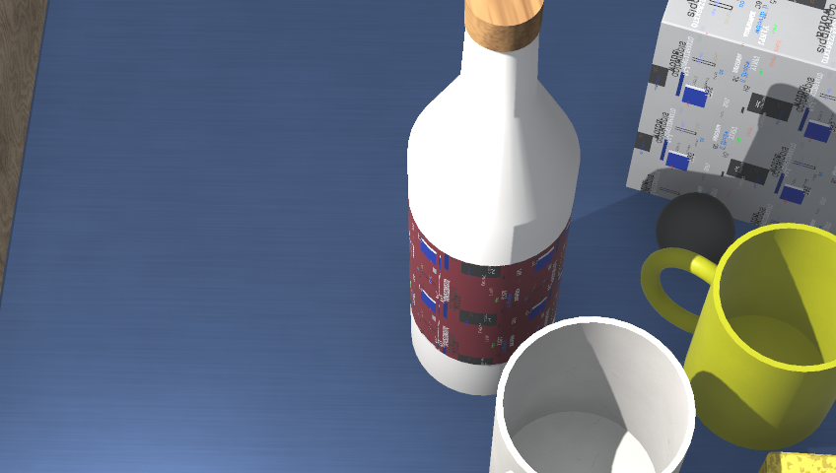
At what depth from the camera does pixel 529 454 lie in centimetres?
83.7

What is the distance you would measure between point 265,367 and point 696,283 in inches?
9.44

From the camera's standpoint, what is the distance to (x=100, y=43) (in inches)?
38.01

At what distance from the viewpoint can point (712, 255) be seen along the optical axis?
0.863 metres

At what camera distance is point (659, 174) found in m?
0.894

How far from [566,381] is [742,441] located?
10.2 cm

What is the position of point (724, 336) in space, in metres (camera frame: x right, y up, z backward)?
(0.145, -0.047, -0.767)

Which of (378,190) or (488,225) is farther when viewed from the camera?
(378,190)

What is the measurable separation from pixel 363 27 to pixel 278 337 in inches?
8.23

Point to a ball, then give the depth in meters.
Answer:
(696, 226), 0.858 meters

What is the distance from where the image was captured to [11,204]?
0.968 meters

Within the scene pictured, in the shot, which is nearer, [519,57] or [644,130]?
[519,57]

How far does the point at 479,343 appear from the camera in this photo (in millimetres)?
799

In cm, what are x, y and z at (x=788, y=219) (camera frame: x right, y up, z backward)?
(20.3, 0.9, -88.7)

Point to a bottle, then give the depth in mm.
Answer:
(488, 202), 685 mm

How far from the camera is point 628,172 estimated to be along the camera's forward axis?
0.921 metres

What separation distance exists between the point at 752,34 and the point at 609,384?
7.32 inches

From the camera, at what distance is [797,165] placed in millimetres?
840

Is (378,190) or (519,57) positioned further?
(378,190)
